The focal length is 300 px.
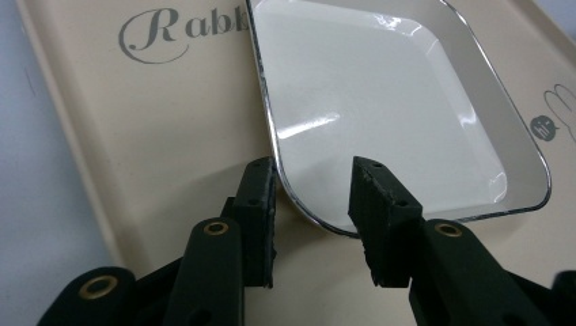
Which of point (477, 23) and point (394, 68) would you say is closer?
point (394, 68)

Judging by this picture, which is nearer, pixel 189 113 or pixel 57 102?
pixel 57 102

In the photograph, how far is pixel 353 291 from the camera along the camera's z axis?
12.0 centimetres

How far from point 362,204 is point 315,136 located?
0.182 ft

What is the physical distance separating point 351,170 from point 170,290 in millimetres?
94

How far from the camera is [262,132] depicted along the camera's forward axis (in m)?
0.14

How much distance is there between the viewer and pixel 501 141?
182mm

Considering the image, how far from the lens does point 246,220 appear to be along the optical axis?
72 mm

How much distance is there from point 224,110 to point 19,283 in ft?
0.31

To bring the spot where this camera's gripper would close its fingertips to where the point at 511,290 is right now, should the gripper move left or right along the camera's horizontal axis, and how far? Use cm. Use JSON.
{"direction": "right", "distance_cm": 2.9}

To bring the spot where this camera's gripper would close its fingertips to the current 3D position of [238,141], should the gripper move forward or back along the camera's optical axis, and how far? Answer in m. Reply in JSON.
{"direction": "forward", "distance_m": 0.020}

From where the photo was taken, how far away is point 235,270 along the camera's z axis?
0.181 feet

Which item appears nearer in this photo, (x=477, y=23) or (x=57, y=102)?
(x=57, y=102)

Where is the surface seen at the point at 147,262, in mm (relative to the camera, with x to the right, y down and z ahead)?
(-48, 34, 100)

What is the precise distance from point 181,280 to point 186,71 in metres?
0.11

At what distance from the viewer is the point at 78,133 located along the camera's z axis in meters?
0.11

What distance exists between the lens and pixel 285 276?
0.375ft

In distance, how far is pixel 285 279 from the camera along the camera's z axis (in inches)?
4.48

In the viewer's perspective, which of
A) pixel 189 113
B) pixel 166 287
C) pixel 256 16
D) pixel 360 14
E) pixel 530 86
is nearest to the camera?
pixel 166 287

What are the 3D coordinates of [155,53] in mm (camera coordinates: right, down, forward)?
(-63, -52, 140)

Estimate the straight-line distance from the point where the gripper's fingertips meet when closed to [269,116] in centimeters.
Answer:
3.2

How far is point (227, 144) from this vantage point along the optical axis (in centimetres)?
13.1

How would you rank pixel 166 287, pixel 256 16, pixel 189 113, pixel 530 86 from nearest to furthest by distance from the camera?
pixel 166 287
pixel 189 113
pixel 256 16
pixel 530 86

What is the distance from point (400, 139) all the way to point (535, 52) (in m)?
0.21

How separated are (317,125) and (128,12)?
4.28 inches

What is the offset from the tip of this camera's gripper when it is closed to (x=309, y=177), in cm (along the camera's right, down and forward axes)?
(-0.1, -0.2, 1.1)

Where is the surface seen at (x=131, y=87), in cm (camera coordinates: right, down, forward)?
(-6.9, -3.3, 12.8)
